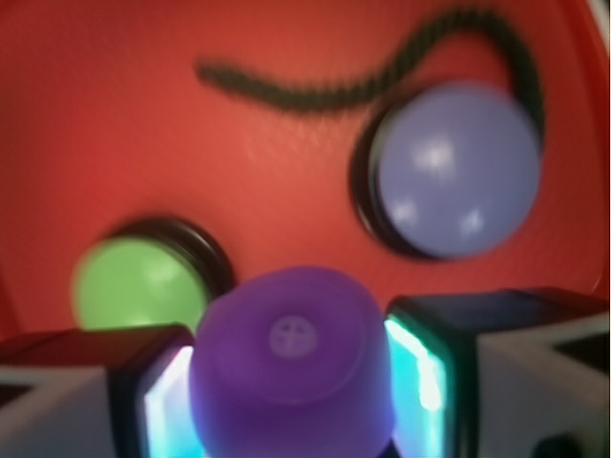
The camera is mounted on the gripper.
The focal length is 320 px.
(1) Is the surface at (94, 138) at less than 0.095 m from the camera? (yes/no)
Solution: No
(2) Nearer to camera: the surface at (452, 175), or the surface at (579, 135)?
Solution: The surface at (452, 175)
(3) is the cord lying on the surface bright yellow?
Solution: No, the cord is dark, a blackish green.
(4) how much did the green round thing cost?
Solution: can't tell from a photo
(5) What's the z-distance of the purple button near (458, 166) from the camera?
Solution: 0.131 m
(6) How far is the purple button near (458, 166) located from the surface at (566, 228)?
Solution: 0.096 m
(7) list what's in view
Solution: round capped objects, dark cord, red surface, gripper jaws
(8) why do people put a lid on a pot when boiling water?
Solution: It keeps the heat in so the water boils faster.
